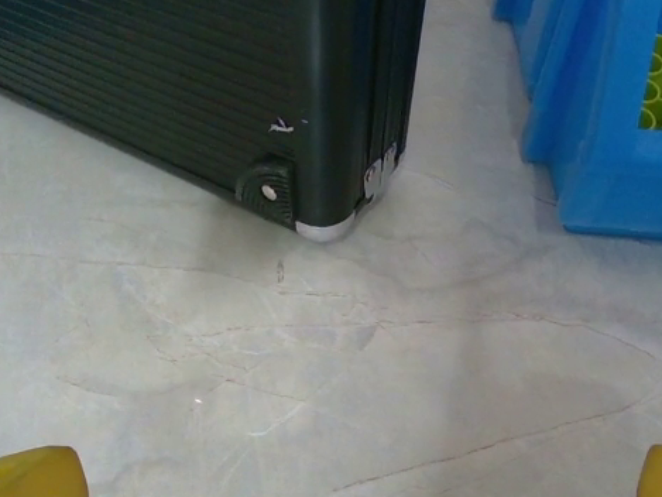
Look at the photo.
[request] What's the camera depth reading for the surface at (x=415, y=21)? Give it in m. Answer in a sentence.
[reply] From the viewpoint of this photo, the surface at (x=415, y=21) is 0.171 m away.
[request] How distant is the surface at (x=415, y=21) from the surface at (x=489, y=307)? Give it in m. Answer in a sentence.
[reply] The distance from the surface at (x=489, y=307) to the surface at (x=415, y=21) is 0.099 m.
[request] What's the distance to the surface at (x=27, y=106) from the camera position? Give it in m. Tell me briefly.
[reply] The depth of the surface at (x=27, y=106) is 0.267 m.
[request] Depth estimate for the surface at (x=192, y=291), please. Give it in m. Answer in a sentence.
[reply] The camera's distance to the surface at (x=192, y=291) comes out to 0.200 m.
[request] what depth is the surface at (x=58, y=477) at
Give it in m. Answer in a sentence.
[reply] From where the picture was taken, the surface at (x=58, y=477) is about 0.087 m away.
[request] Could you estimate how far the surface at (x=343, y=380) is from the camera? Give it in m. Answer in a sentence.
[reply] Looking through the camera, the surface at (x=343, y=380) is about 0.176 m away.
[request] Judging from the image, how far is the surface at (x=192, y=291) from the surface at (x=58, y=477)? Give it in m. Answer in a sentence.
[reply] The estimated distance from the surface at (x=58, y=477) to the surface at (x=192, y=291) is 0.115 m.
